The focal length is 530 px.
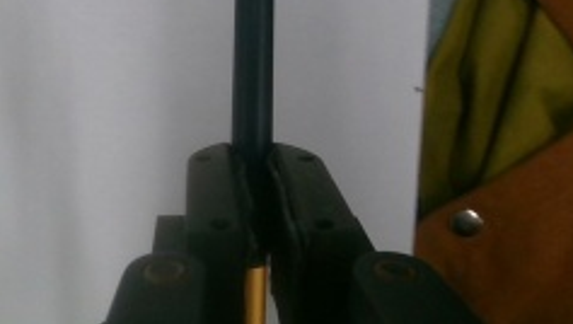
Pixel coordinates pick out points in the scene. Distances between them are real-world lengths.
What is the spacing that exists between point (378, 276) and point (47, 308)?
0.433 feet

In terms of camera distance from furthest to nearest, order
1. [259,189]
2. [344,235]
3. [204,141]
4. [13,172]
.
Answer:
[204,141]
[13,172]
[259,189]
[344,235]

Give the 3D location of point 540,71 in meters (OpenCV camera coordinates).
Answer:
(0.117, -0.043, 0.266)

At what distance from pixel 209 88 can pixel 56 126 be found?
52 millimetres

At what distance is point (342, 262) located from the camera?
69 mm

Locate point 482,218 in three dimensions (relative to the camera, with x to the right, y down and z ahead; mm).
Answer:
(92, 27, 268)

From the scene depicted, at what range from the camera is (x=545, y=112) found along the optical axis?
26.4cm

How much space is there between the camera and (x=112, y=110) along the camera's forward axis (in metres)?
0.164

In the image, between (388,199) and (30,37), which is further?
(388,199)

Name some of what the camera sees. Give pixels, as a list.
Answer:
- brush (250, 22)

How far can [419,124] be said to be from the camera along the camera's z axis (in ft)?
0.667

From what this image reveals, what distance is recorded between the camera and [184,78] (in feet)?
0.565

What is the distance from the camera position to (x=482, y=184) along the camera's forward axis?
267mm

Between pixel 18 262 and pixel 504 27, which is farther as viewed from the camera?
pixel 504 27

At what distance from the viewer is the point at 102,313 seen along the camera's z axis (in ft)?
0.537

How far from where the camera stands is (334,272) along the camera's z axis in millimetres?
69

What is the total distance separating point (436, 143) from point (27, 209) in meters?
0.207

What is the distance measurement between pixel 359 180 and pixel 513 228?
0.109 meters
